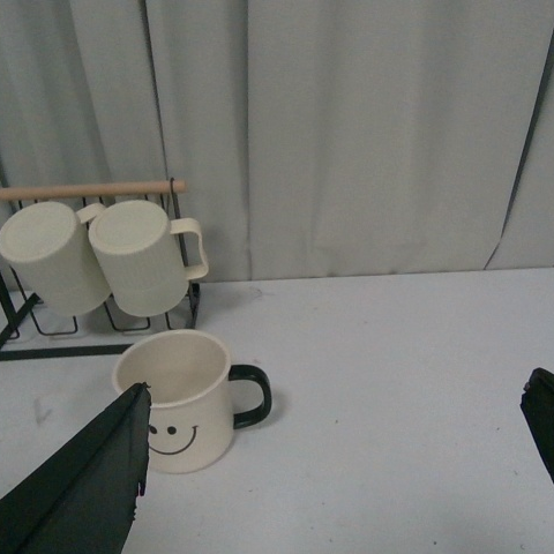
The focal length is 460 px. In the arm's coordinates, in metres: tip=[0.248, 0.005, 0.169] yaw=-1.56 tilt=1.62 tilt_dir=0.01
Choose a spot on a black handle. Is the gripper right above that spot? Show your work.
Black handle: pixel (240, 372)
Spot straight below the gripper: below the picture
Error right in the picture ≈ -0.047 m
Error up in the picture ≈ 0.224 m
Picture right, in the arm's axes = (cos(yaw), sin(yaw)) = (cos(-1.56), sin(-1.56)) = (0.011, -1.000)
Picture up, in the arm's axes = (-sin(yaw), cos(yaw)) = (1.000, 0.011)
Move = error right · picture right + error up · picture up = -0.047 · (0.011, -1.000) + 0.224 · (1.000, 0.011) = (0.223, 0.049) m
Goal = tip + move = (0.248, 0.005) + (0.223, 0.049) = (0.471, 0.054) m
Distance to move = √(0.223² + 0.049²) = 0.228 m
Lined up (within 0.02 m)? 0.228 ≥ 0.02, so no
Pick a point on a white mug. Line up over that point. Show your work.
White mug: pixel (43, 239)
Spot straight below the gripper: below the picture
Error right in the picture ≈ -0.230 m
Error up in the picture ≈ 0.310 m
Picture right, in the arm's axes = (cos(yaw), sin(yaw)) = (cos(-1.56), sin(-1.56)) = (0.011, -1.000)
Picture up, in the arm's axes = (-sin(yaw), cos(yaw)) = (1.000, 0.011)
Move = error right · picture right + error up · picture up = -0.230 · (0.011, -1.000) + 0.310 · (1.000, 0.011) = (0.307, 0.233) m
Goal = tip + move = (0.248, 0.005) + (0.307, 0.233) = (0.555, 0.238) m
Distance to move = √(0.307² + 0.233²) = 0.385 m
Lined up to begin with (within 0.02 m)? 0.385 ≥ 0.02, so no
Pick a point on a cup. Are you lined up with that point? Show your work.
Cup: pixel (184, 364)
Spot straight below the gripper: below the picture
Error right in the picture ≈ -0.103 m
Error up in the picture ≈ 0.260 m
Picture right, in the arm's axes = (cos(yaw), sin(yaw)) = (cos(-1.56), sin(-1.56)) = (0.011, -1.000)
Picture up, in the arm's axes = (-sin(yaw), cos(yaw)) = (1.000, 0.011)
Move = error right · picture right + error up · picture up = -0.103 · (0.011, -1.000) + 0.260 · (1.000, 0.011) = (0.259, 0.106) m
Goal = tip + move = (0.248, 0.005) + (0.259, 0.106) = (0.507, 0.111) m
Distance to move = √(0.259² + 0.106²) = 0.280 m
Lined up (within 0.02 m)? 0.280 ≥ 0.02, so no
